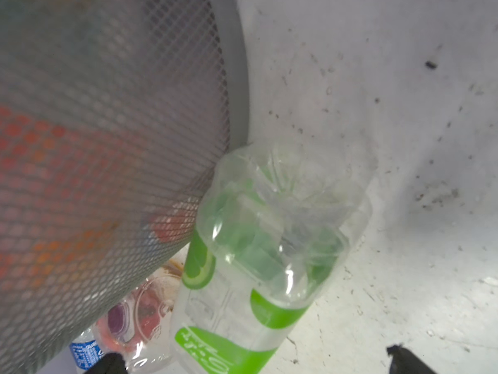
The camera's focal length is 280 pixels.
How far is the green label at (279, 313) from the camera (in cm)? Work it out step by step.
Real size ≈ 1.7 cm
Edge pixels: (250, 304), (297, 320)
Size in the image = √((297 − 250)² + (320 − 304)²) = 50 px
Distance from the camera = focal length × real size ÷ size in the image = 280 × 1.7 ÷ 50 = 9.5 cm
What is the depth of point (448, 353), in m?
0.126
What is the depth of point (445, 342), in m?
0.125
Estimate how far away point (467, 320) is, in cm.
11.6
